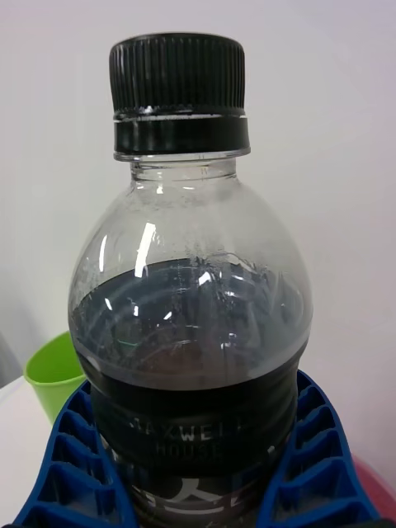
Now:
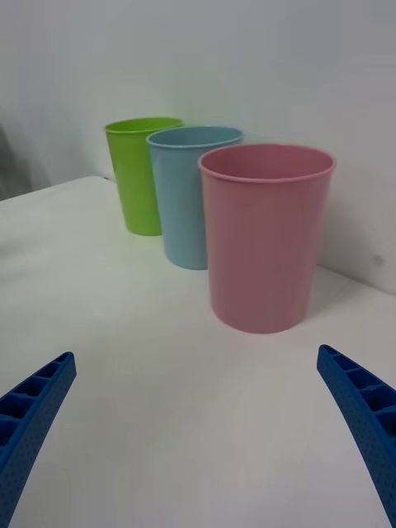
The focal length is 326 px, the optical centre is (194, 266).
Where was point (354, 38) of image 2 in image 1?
[366, 257]
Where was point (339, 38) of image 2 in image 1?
[341, 255]
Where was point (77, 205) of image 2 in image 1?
[31, 427]
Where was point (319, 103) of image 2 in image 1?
[332, 333]
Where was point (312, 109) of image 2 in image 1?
[321, 338]
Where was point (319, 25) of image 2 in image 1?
[304, 237]
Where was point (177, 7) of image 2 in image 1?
[108, 207]
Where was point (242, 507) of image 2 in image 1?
out of view
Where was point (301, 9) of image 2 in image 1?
[270, 217]
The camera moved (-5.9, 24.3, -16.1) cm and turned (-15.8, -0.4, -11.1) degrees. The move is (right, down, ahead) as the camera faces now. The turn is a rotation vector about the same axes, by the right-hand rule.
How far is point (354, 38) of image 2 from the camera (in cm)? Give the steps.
Match in image 1: (366, 257)
Lens distortion: too large to triangulate
Depth ≈ 41.2 cm
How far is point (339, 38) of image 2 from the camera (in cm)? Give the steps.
Match in image 1: (341, 255)
Lens distortion: too large to triangulate
Depth ≈ 42.3 cm
